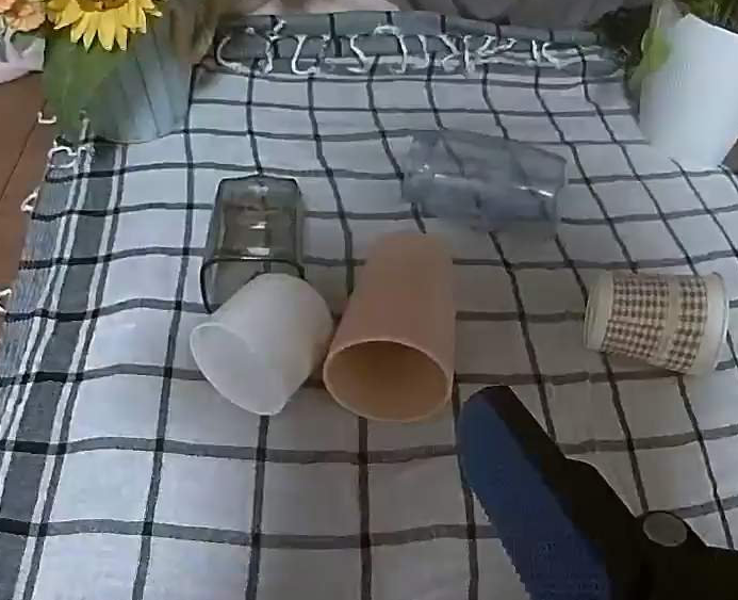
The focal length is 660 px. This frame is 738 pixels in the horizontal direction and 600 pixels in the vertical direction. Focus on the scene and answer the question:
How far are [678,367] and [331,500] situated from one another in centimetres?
24.0

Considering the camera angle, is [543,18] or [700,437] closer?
[700,437]

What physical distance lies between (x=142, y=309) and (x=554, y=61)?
51.6 centimetres

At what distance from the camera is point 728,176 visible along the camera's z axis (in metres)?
0.590

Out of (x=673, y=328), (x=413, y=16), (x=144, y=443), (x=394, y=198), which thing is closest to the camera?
(x=144, y=443)

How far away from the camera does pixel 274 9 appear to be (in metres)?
0.627

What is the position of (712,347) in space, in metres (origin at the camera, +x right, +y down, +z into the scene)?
(0.226, 0.038, 0.384)

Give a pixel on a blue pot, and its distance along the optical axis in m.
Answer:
(144, 90), 0.502 m

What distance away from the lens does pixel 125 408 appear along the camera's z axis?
1.219 feet

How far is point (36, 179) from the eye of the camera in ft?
1.662

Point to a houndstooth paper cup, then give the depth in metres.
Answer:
(655, 320), 0.395 metres

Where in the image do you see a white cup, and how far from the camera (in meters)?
(260, 343), 0.344 meters

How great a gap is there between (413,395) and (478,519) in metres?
0.084

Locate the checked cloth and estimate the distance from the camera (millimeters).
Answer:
(251, 548), 328 millimeters

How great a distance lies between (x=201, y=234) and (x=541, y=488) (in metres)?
0.422

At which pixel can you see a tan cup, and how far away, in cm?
[395,328], 34.7 cm

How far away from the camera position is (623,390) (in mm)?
418

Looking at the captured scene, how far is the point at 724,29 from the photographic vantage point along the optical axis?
0.476 m

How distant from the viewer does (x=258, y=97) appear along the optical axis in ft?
1.987

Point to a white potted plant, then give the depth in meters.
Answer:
[712,58], 0.499 meters

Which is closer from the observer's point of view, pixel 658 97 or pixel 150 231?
pixel 150 231

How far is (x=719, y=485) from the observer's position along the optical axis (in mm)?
372

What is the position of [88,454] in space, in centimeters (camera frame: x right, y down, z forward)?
(-15.7, 9.4, 34.8)
